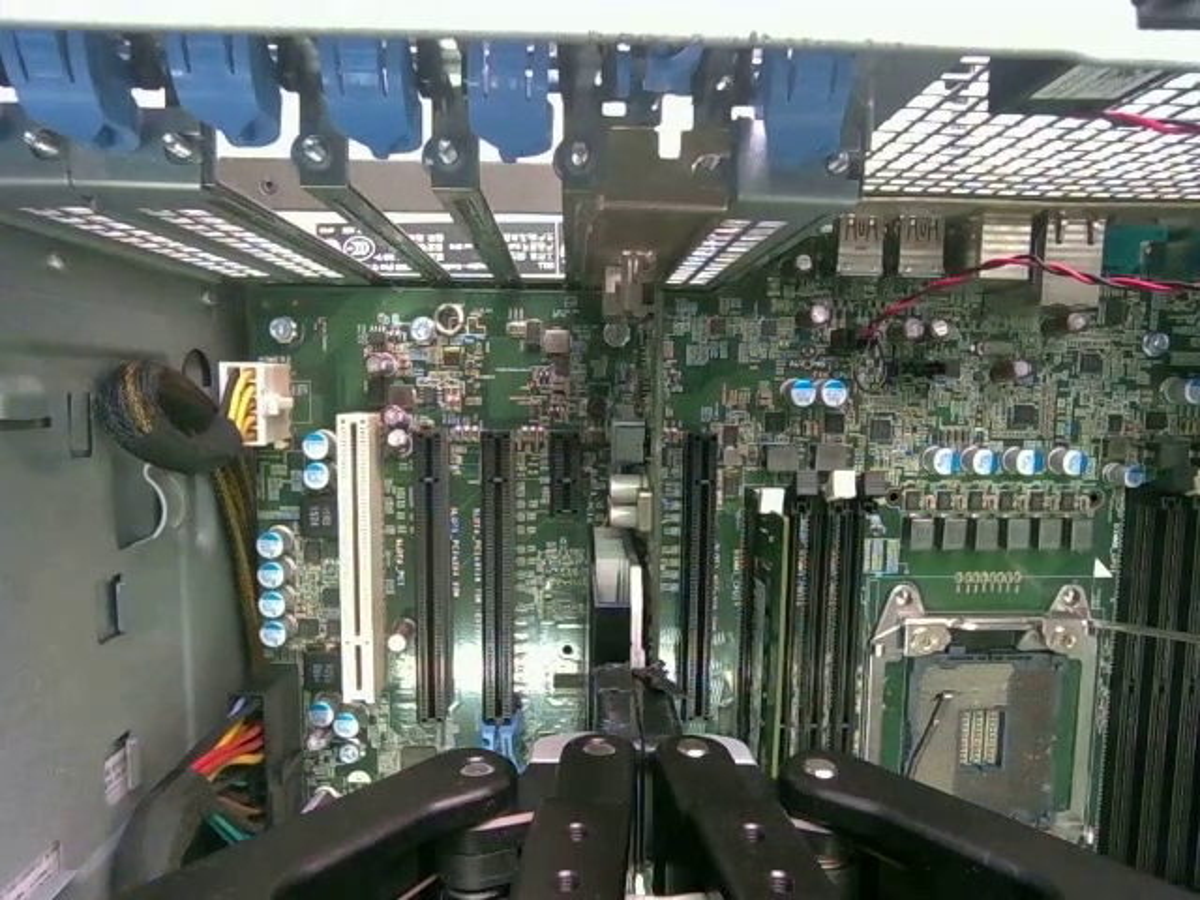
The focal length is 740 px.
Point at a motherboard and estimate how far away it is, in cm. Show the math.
Location: (872, 525)
Opposite edges: (259, 512), (1119, 568)
Size in the image = √((1119 − 259)² + (568 − 512)²) = 862 px
Actual size ≈ 27.5 cm
Depth = focal length × actual size ÷ size in the image = 740 × 27.5 ÷ 862 = 23.6 cm
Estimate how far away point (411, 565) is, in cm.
22.8
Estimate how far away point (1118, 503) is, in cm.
23.5
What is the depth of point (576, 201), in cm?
12.5
